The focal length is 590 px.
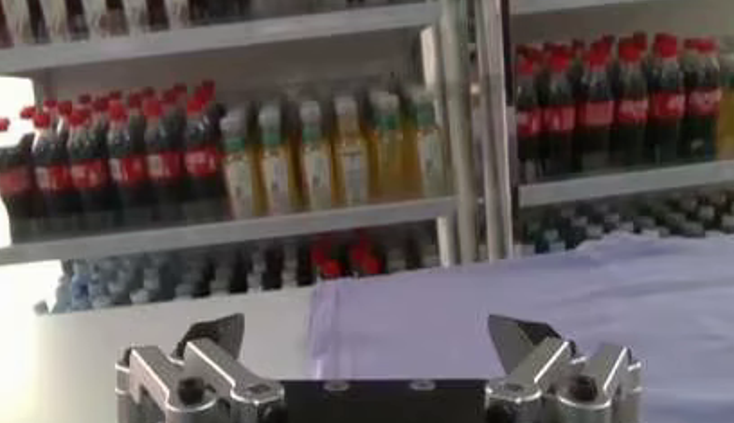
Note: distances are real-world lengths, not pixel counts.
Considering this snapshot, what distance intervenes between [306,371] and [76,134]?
0.801m

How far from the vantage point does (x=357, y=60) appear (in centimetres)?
136.9

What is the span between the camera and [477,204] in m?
1.105

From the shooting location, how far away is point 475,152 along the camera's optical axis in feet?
3.397

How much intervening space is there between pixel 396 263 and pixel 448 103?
0.347 metres

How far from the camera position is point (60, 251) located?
107.8 centimetres

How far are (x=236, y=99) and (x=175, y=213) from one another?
0.300 metres

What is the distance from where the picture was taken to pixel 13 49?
0.993m

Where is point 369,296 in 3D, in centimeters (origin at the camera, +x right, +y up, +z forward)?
(0.2, -8.0, 57.4)

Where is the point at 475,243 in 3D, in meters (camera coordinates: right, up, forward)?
(0.203, -0.059, 1.131)

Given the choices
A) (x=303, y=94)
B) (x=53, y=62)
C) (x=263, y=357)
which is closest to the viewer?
(x=263, y=357)

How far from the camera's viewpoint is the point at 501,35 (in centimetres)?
95.7

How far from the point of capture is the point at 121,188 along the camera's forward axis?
1.077 metres

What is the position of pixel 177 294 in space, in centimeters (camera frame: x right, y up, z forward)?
(-38.5, -16.7, 118.6)

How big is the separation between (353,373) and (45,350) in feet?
0.939

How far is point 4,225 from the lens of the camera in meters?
1.099

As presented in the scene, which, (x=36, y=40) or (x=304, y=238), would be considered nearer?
(x=36, y=40)

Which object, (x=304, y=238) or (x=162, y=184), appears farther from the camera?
(x=304, y=238)

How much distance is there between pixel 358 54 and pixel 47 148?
69.8 cm

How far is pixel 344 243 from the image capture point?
1.275 metres

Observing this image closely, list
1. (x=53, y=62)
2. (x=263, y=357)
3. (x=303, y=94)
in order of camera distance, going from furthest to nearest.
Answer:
(x=303, y=94) > (x=53, y=62) > (x=263, y=357)

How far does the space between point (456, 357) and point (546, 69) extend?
2.694 feet
